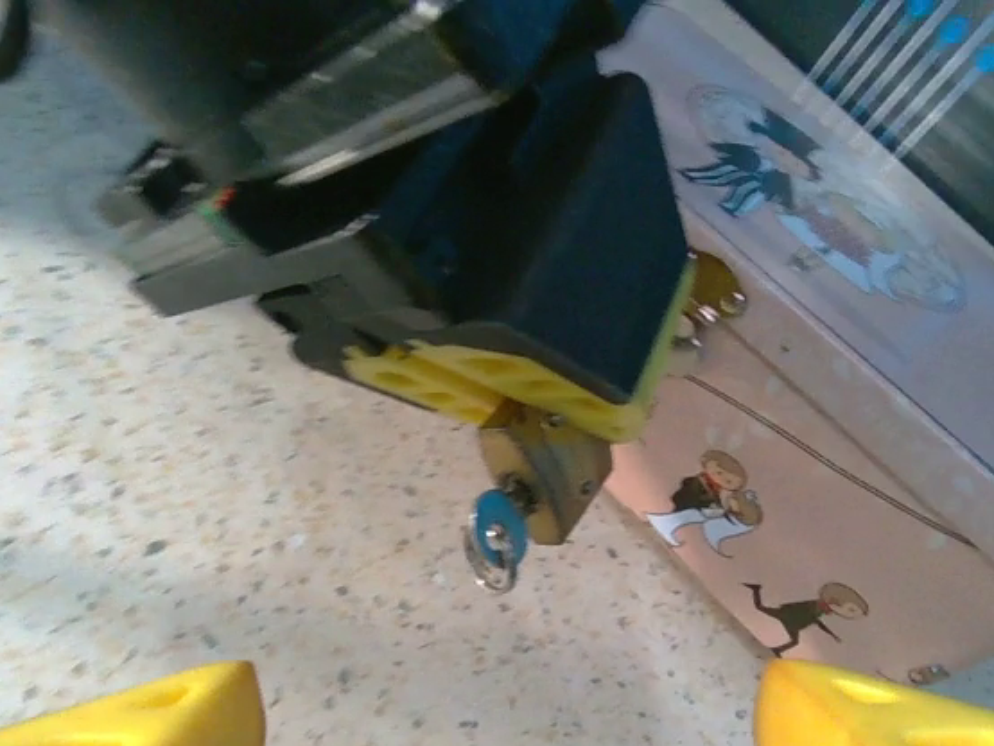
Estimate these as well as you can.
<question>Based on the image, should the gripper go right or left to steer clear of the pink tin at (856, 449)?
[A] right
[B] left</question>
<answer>[B]</answer>
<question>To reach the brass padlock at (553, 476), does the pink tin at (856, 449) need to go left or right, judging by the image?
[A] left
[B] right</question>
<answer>[A]</answer>
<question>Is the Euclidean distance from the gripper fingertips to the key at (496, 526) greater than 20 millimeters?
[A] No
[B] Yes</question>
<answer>[B]</answer>
